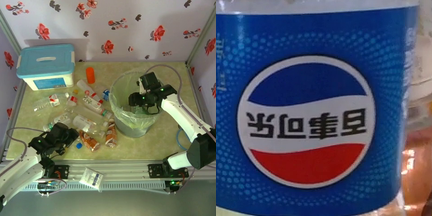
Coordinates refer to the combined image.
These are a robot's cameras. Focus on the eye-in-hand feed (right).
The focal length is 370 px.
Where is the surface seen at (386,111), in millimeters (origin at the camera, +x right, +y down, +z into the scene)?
(12, 1, 78)

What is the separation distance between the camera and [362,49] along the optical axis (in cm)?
7.1

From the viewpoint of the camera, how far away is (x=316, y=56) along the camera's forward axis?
6.8cm

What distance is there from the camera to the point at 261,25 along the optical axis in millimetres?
65

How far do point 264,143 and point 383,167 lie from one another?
27 millimetres

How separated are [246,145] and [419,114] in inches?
2.87

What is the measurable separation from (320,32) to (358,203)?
0.04 meters

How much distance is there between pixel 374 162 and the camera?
3.13 inches

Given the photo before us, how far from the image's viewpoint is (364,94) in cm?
7.3

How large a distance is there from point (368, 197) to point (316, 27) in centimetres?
3.8

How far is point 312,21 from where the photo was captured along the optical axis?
2.56 inches

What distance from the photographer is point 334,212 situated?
0.08 metres

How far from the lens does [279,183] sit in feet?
0.24

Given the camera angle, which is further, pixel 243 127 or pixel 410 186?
pixel 410 186

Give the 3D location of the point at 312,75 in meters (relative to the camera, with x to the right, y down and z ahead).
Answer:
(-0.002, -0.006, 0.068)

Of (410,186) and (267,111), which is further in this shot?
(410,186)
